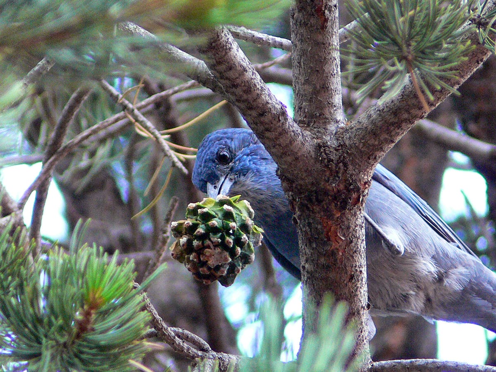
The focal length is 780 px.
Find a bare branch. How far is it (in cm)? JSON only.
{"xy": [49, 152], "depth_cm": 56.1}
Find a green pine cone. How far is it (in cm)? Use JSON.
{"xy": [216, 238], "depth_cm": 43.4}
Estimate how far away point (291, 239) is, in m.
0.598
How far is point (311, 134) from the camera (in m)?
0.446
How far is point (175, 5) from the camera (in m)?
0.314
